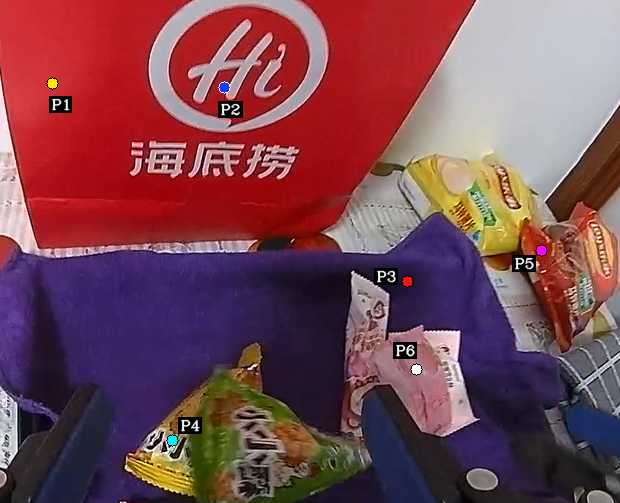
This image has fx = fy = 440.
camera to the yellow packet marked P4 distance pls 18.3 cm
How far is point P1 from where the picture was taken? 16.7 cm
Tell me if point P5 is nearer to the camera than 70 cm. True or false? True
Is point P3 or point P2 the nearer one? Point P2
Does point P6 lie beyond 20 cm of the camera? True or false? True
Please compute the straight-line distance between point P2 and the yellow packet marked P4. 16.9 cm
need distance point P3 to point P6 9.0 cm
